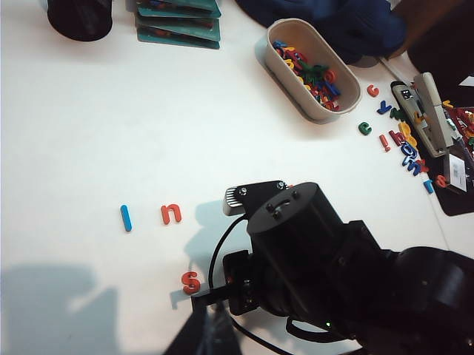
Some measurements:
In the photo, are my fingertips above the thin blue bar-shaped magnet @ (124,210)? No.
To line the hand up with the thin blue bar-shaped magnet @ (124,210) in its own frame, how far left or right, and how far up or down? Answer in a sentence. To line the gripper up with the thin blue bar-shaped magnet @ (124,210) in its own frame, it should move 13 cm to the left and 15 cm down.
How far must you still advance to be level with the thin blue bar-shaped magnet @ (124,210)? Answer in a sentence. The axial distance from the jaws to the thin blue bar-shaped magnet @ (124,210) is 26 cm.
